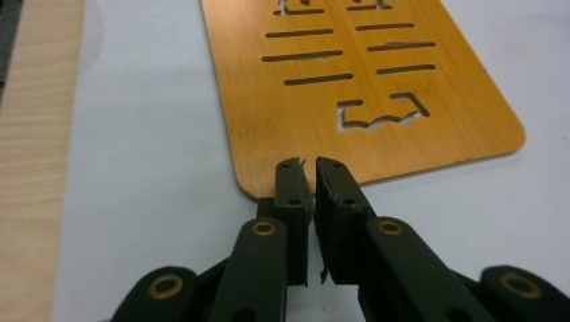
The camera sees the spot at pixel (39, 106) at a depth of 13.6 cm.
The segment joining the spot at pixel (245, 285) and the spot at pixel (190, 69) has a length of 11.0 cm.
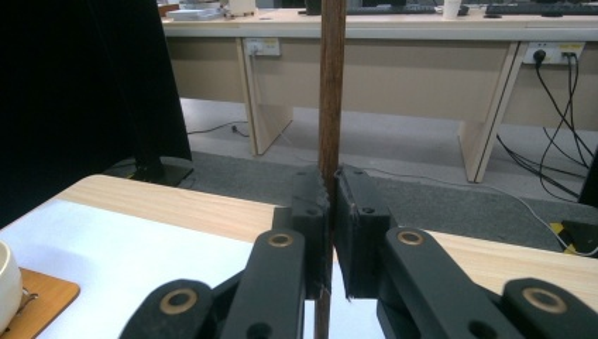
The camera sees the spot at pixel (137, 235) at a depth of 39.4 cm.
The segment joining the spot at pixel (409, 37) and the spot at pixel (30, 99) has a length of 143.8 cm.
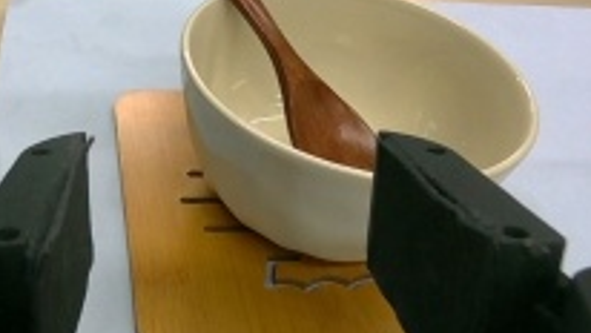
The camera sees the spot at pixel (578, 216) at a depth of 29.6 cm.
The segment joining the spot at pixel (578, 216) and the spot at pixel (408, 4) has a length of 12.0 cm.
